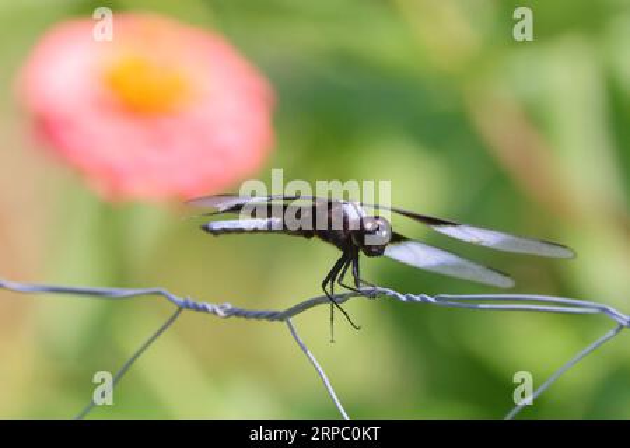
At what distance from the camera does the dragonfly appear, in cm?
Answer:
25.1 cm
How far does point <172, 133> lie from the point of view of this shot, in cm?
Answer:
33.0 cm
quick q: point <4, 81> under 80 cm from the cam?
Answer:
yep
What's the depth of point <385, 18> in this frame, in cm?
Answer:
36.3 cm
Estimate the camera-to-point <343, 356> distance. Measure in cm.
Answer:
34.8 cm
